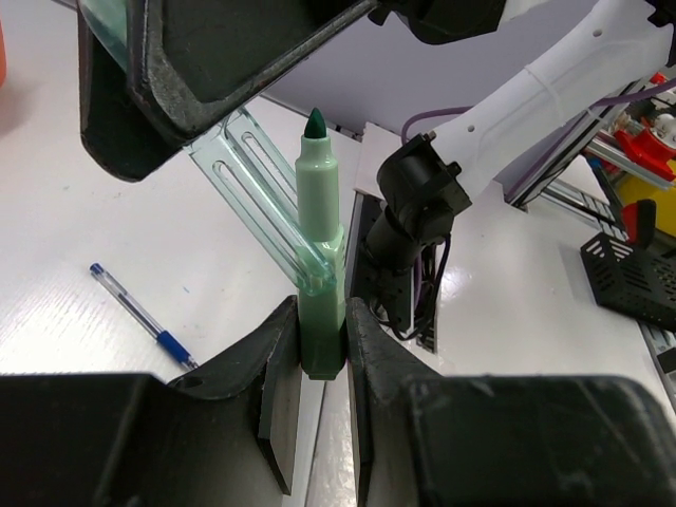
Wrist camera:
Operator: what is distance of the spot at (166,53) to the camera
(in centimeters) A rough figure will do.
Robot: 7 cm
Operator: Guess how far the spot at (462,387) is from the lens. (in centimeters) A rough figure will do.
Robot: 3 cm
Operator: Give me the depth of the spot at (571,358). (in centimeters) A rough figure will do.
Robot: 53 cm
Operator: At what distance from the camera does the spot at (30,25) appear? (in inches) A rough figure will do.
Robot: 20 in
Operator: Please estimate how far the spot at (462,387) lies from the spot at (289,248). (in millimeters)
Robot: 78 mm
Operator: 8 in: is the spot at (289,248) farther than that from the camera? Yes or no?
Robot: No
